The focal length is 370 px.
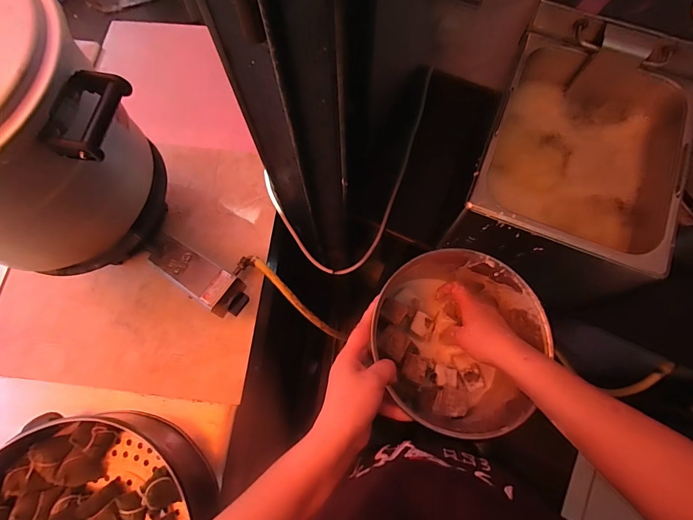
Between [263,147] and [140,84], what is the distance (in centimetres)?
66.0

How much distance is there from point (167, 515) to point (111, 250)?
516 mm

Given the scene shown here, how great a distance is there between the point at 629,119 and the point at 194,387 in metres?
0.96

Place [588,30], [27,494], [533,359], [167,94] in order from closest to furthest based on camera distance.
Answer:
[533,359]
[588,30]
[27,494]
[167,94]

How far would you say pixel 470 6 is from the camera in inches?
26.57

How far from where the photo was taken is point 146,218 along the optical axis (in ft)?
2.36

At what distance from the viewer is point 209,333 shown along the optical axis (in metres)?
0.82

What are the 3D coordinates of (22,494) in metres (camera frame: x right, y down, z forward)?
(-0.595, 0.430, 0.682)

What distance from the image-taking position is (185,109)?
3.498 feet

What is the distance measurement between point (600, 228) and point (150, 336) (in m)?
0.87

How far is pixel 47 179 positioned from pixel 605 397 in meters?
0.69

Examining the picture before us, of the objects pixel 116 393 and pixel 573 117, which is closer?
pixel 573 117

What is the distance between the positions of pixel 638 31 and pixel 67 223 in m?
0.88

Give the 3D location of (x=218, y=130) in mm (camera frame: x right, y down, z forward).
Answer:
(-369, -374, 1072)

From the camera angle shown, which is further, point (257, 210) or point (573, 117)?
point (257, 210)

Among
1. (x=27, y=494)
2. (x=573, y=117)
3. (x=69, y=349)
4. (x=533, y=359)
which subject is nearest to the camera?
(x=533, y=359)

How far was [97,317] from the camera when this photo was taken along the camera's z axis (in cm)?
83.3

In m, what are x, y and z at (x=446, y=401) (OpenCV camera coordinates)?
(0.125, 0.177, 0.465)

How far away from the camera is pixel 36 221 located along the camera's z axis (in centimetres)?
53.0

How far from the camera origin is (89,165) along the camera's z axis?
534 mm

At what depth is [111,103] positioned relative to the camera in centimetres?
47.1

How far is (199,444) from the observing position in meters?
0.78

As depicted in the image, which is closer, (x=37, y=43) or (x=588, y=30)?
(x=37, y=43)
